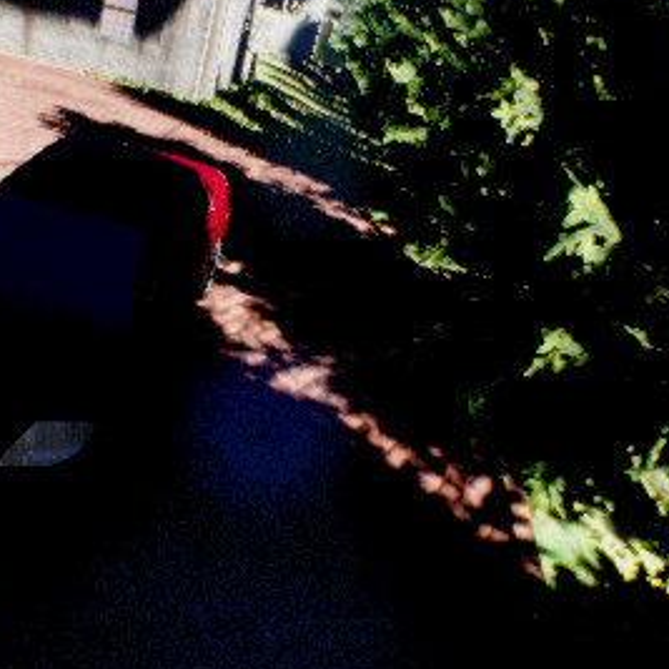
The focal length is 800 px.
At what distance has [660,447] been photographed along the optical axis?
268 inches

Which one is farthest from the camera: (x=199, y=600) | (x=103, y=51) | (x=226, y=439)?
(x=103, y=51)

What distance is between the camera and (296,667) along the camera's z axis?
5198 mm

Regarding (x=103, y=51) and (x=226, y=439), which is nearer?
(x=226, y=439)

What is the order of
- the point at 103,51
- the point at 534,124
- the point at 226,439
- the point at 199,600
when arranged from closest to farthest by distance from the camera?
the point at 199,600, the point at 226,439, the point at 534,124, the point at 103,51

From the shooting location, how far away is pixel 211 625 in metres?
5.28

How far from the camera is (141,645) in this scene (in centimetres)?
501

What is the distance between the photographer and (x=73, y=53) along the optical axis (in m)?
20.4

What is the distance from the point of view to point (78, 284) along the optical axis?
5.95 meters

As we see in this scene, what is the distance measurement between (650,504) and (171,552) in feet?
15.6

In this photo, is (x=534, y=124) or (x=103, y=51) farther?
(x=103, y=51)

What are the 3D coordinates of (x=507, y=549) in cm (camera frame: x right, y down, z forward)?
(137, 171, 667)

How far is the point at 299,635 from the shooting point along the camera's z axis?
5.40 metres

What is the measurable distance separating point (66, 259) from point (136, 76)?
16.2 meters

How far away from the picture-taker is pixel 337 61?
7773 centimetres

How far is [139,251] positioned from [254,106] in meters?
18.2

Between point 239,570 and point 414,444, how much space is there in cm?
239

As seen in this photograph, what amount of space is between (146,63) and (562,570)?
1916 centimetres

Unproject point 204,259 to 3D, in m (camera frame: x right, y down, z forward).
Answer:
(-1.28, -0.74, 7.67)

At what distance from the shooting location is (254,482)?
652cm

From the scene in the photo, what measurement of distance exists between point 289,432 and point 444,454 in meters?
1.47

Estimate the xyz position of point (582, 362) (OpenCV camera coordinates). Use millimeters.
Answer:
(2140, 219, 7164)
